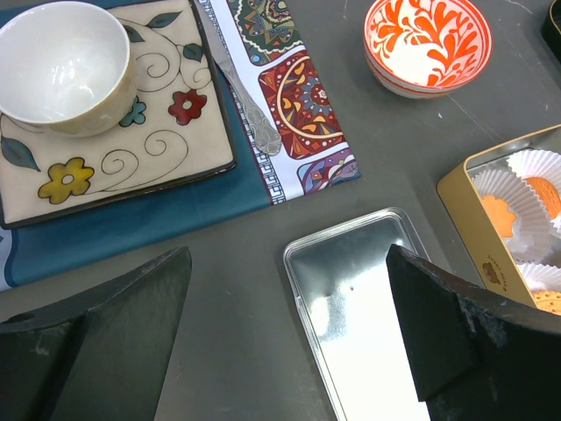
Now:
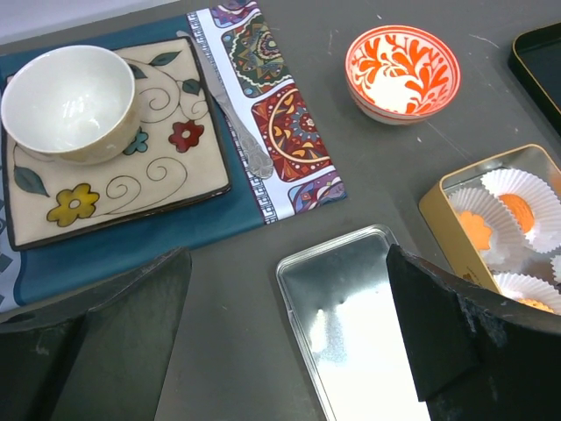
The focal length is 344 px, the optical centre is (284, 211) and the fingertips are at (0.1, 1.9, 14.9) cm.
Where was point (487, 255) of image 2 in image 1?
[510, 243]
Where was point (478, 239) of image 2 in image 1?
[501, 226]
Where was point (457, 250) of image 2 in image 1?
[478, 237]
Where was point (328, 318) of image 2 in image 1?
[337, 306]
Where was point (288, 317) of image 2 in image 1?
[295, 303]
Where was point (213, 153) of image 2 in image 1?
[216, 127]
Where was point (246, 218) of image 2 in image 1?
[252, 198]
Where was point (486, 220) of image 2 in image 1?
[509, 205]
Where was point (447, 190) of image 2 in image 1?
[470, 172]
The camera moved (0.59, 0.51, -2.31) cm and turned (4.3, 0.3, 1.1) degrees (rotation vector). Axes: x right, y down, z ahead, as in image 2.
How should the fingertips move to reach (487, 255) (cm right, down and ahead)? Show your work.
Match in image 1: (510, 243)
Lens distortion: small
Without the rotation = (510, 243) rotated by (-4.3, -0.3, -1.1) degrees = (510, 265)
Shift in x = 510 − 487 = 23 px
Pixels from centre = 510 − 284 = 226 px
Depth = (focal length × move right − pixels from centre × move ahead) / shift = (344 × 0.59 − 226 × (-2.31)) / 23 = (202.96 − (-522.06)) / 23 = 725.02 / 23 = 31.5 cm
Right of the camera ≈ 18.8 cm
Down from the camera ≈ 4.1 cm
Offset = (right, down, depth) − fingertips = (18.8, 4.1, 31.5) − (0.1, 1.9, 14.9) = (18.7, 2.2, 16.6) cm
Would the fingertips close on that exact spot? no
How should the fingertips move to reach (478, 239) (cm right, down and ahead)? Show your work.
Match in image 1: (501, 226)
Lens distortion: small
Without the rotation = (501, 226) rotated by (-4.3, -0.3, -1.1) degrees = (500, 248)
Shift in x = 500 − 478 = 22 px
Pixels from centre = 500 − 284 = 216 px
Depth = (focal length × move right − pixels from centre × move ahead) / shift = (344 × 0.59 − 216 × (-2.31)) / 22 = (202.96 − (-498.96)) / 22 = 701.92 / 22 = 31.9 cm
Right of the camera ≈ 18.1 cm
Down from the camera ≈ 2.7 cm
Offset = (right, down, depth) − fingertips = (18.1, 2.7, 31.9) − (0.1, 1.9, 14.9) = (18.0, 0.8, 17.0) cm
Would the fingertips close on that exact spot? no
